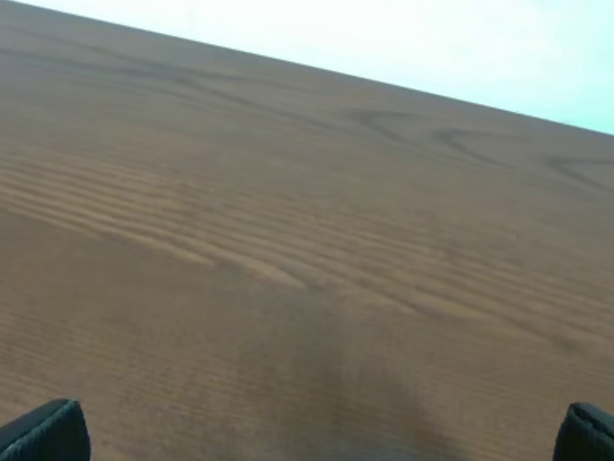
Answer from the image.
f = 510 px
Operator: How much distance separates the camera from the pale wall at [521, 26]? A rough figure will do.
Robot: approximately 56 cm
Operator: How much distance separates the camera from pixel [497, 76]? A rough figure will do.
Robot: approximately 59 cm
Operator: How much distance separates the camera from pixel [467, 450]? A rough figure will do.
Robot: approximately 25 cm
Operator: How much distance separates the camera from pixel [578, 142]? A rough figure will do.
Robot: approximately 55 cm
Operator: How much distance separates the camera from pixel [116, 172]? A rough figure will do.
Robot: approximately 40 cm
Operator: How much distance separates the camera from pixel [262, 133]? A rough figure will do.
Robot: approximately 47 cm
